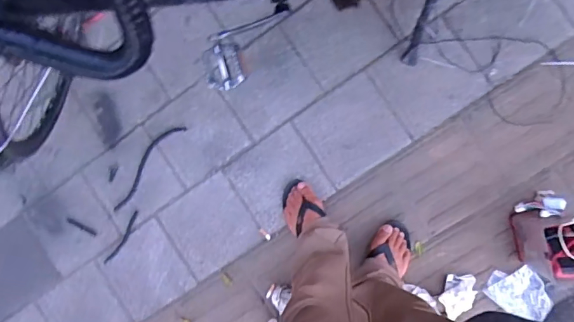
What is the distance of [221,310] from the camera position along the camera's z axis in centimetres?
124.8

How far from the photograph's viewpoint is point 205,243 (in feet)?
4.142

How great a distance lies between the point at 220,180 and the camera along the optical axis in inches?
48.79

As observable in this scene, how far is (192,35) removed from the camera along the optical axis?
1.310 m

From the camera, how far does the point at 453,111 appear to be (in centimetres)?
115.9

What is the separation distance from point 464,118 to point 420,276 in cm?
44.4

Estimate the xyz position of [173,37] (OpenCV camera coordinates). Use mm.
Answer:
(-340, -371, 1282)

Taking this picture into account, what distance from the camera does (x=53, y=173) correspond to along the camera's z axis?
133.1cm

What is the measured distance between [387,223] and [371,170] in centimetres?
15.1

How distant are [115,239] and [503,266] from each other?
1.113 m

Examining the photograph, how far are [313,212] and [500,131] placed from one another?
1.762 feet

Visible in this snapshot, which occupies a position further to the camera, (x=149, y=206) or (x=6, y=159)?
(x=149, y=206)

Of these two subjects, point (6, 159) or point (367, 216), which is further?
point (367, 216)

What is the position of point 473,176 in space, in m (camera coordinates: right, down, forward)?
(0.507, 0.042, 1.157)

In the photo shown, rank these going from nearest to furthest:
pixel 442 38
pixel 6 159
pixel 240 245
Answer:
pixel 6 159 → pixel 442 38 → pixel 240 245

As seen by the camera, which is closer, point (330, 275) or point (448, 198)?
point (330, 275)

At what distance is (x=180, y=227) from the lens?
127.6 centimetres

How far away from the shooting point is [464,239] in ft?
3.834

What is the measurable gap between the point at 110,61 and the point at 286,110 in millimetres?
809

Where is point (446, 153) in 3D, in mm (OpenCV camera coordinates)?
(434, -20, 1160)

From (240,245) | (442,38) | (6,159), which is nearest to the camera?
(6,159)

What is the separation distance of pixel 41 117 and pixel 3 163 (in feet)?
0.956

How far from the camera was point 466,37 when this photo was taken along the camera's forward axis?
1134 millimetres
